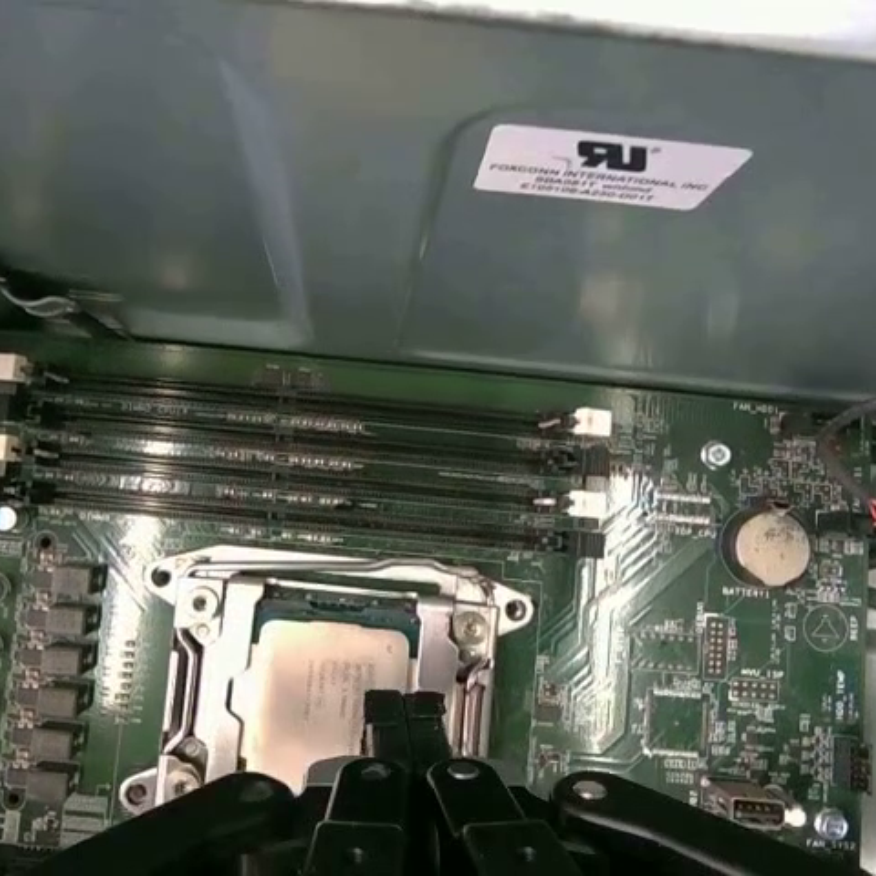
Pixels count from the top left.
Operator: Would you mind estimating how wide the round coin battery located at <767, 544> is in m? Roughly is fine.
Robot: 0.02 m
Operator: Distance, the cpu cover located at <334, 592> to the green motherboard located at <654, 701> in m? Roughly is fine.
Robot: 0.09 m
